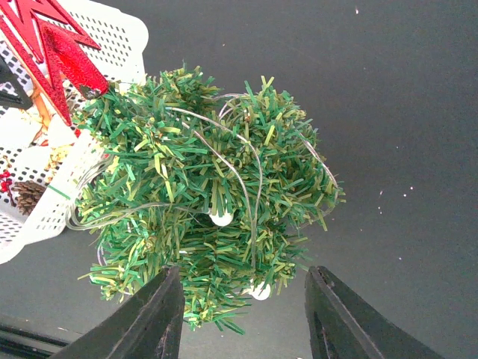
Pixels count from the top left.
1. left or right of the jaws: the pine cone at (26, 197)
left
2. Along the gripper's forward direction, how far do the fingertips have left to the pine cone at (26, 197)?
28.0 cm
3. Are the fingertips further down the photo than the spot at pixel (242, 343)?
no
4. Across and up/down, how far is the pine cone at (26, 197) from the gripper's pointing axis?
left by 30.4 cm; down by 12.8 cm
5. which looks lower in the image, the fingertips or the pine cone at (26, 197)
the fingertips
